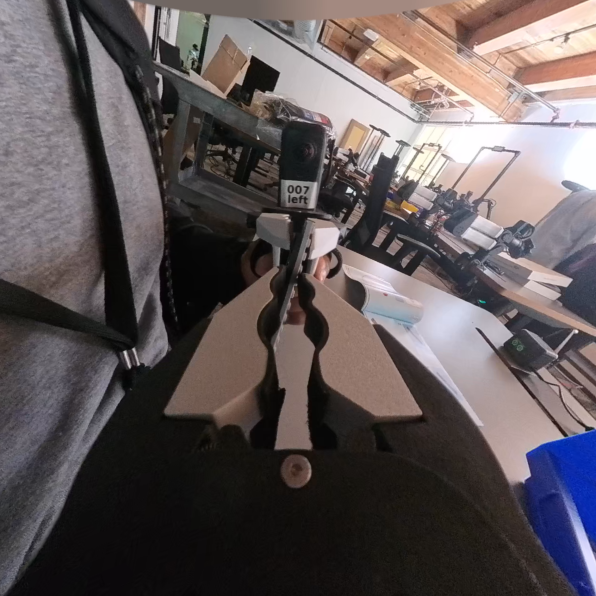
Find the real distance, not the image one, between the white table at x=459, y=347 and the spot at pixel x=96, y=331. Round it. Write numbers in words.
=> Fifty-nine centimetres
what depth is the spot at pixel x=79, y=126 at
Round it. Write numbers in words.
=> Twelve centimetres
How far is the open instruction booklet at x=387, y=303 to the spot at pixel x=79, y=126? Round it. Write numbers in words.
=> Forty-four centimetres
Next, the distance between the spot at pixel x=311, y=338 and the spot at pixel x=461, y=505. Round it. Write numbers in words.
=> Seven centimetres
Which one is more distant from the lens: the white table at x=459, y=347 or the spot at pixel x=120, y=183?
=> The white table at x=459, y=347
In this picture, how far from the camera is the open instruction booklet at x=387, y=303? Round it. Write numbers in words.
=> Forty-six centimetres
Which is farther out, the spot at pixel x=495, y=525 or the spot at pixel x=156, y=285?
=> The spot at pixel x=156, y=285
distance from camera to the spot at pixel x=96, y=331? Round it. Write numbers in words.
=> Twelve centimetres
